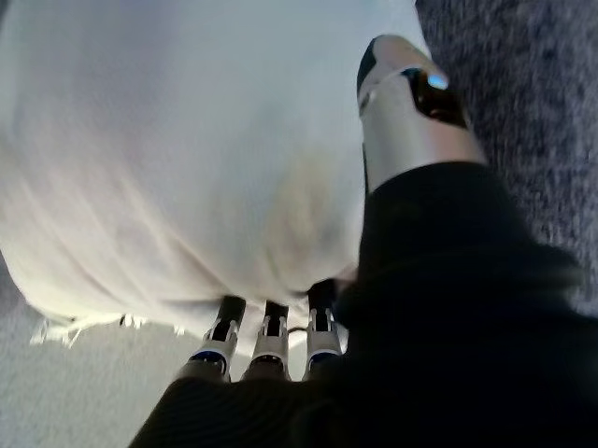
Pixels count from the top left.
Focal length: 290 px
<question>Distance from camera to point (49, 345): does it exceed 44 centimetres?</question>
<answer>no</answer>
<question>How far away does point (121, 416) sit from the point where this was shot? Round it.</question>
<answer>27 centimetres</answer>
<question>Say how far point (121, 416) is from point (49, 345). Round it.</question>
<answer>9 centimetres</answer>
